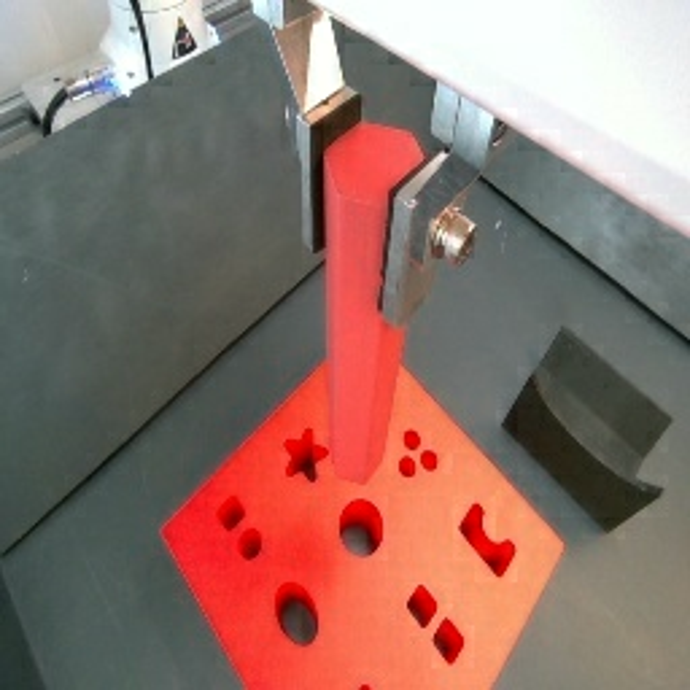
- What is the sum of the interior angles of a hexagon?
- The interior angles of a hexagon add up to 720 degrees.
- Given 20 cm, is the surface at (x=637, y=537) nearer the camera than that? Write 1 for yes and 0 for no.
- 0
- Okay, the wide red block at pixel (x=365, y=607) versus the surface at (x=219, y=138): which one's closer to the camera? Tell me briefly.
- The wide red block at pixel (x=365, y=607), I think.
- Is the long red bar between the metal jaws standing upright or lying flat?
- Standing upright
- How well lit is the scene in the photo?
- The scene is brightly lit, so the main objects are easy to see.
- What's the camera depth reading for the surface at (x=338, y=621)? Tell me briefly.
- About 30.5 cm from the camera.
- Who is nearer to the camera, the surface at (x=615, y=216) or the surface at (x=481, y=419)? Answer in a sentence.
- The surface at (x=481, y=419) is closer.
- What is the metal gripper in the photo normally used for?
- It is used for grasping and holding objects so a robot can move them.
